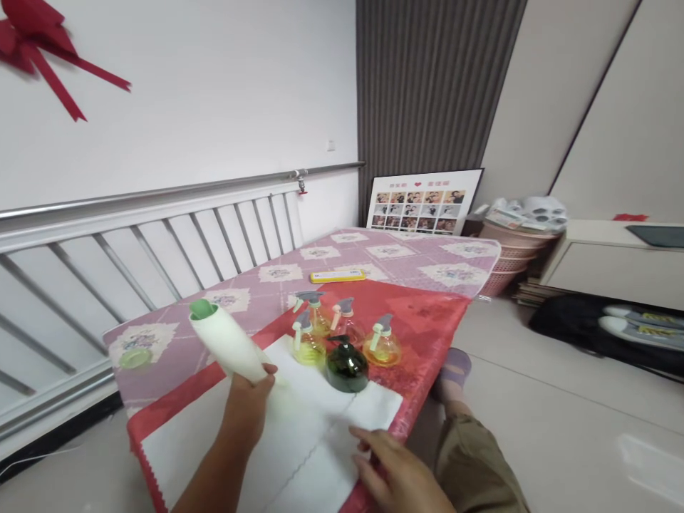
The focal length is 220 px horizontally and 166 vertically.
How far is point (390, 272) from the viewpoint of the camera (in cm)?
96.5

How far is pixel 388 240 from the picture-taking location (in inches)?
51.91

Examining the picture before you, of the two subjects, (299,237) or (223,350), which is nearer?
(223,350)

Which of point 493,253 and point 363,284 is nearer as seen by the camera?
point 363,284

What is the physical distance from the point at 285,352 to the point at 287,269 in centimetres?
54.5

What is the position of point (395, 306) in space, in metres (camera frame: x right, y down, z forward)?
(0.155, 0.202, 0.746)

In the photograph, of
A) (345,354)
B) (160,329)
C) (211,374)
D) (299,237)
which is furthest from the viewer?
(299,237)

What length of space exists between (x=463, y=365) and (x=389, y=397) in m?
0.59

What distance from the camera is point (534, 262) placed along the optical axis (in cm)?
143.4

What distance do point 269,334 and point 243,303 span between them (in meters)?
0.22

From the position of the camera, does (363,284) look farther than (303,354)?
Yes

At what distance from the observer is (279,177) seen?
103.5 centimetres

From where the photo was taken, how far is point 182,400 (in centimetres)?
41.9

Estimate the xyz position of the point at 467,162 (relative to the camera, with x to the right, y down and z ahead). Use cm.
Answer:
(64.6, -66.9, 140.9)

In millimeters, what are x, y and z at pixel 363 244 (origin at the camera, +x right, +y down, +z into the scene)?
(104, -84, 1292)

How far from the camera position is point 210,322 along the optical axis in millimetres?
342

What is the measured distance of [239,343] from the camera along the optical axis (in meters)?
0.35

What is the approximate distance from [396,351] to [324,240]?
97.3cm

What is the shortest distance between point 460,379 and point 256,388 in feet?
2.73

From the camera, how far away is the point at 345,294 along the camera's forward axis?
848 millimetres

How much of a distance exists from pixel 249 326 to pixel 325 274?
0.39 meters

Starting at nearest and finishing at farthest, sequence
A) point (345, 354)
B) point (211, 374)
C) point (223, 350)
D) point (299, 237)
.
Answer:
point (223, 350), point (345, 354), point (211, 374), point (299, 237)

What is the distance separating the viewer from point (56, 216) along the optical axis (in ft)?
1.35
